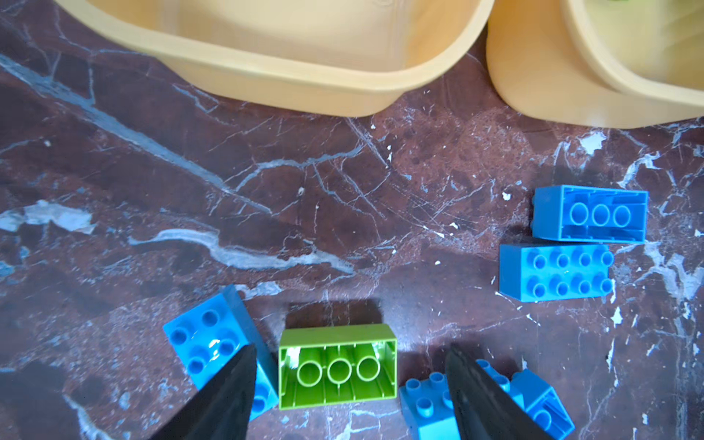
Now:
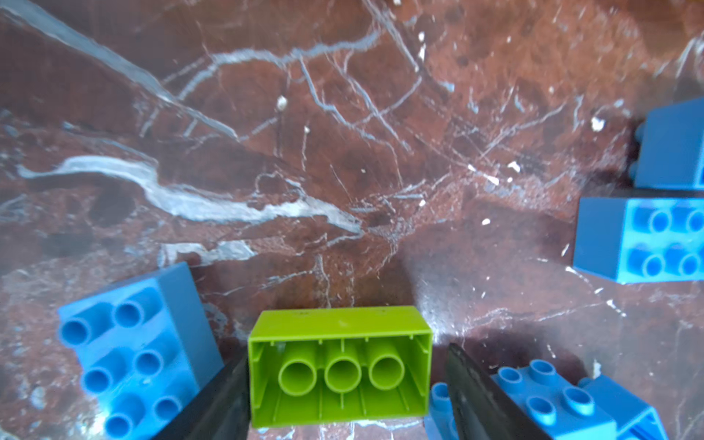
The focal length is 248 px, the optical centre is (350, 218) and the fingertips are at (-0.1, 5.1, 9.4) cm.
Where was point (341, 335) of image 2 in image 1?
[338, 343]
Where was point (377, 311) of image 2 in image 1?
[362, 326]
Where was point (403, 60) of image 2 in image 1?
[378, 162]
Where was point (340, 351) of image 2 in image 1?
[337, 354]
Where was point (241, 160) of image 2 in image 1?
[274, 228]
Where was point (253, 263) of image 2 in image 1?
[280, 296]
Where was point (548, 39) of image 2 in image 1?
[469, 145]
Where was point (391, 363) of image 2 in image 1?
[371, 362]
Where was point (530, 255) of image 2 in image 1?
[469, 284]
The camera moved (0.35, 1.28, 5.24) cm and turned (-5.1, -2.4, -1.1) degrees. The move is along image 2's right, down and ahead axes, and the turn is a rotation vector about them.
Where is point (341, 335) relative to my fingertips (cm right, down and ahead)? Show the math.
Match in image 1: (338, 343)
Lens distortion: small, but non-square pixels can throw off triangulation
Depth by eye ≈ 8.3 cm
Right of the camera ≈ -0.3 cm
Down from the camera ≈ 3.7 cm
From the fingertips = (right, down, depth) - fingertips = (-0.3, 3.7, 8.3) - (-0.1, 5.1, 9.4) = (-0.2, -1.4, -1.1) cm
Would closing now pinch that exact spot? maybe
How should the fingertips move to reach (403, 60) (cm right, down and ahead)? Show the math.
Match in image 1: (378, 162)
Lens distortion: small
With the camera's turn undone = (378, 162) rotated by (5.1, 2.4, 1.1) degrees = (391, 139)
Shift in y = 139 - 60 = 79 px
Pixels from centre = 139 - 218 = -79 px
Depth = (focal length × move down - pixels from centre × move ahead) / shift = (248 × 1.28 - (-79) × 5.24) / 79 = (317.44 - (-413.96)) / 79 = 731.4 / 79 = 9.3 cm
Right of the camera ≈ 2.0 cm
Down from the camera ≈ -5.5 cm
From the fingertips = (right, down, depth) - fingertips = (2.0, -5.5, 9.3) - (-0.1, 5.1, 9.4) = (2.1, -10.6, -0.1) cm
Would closing now pinch that exact spot? no
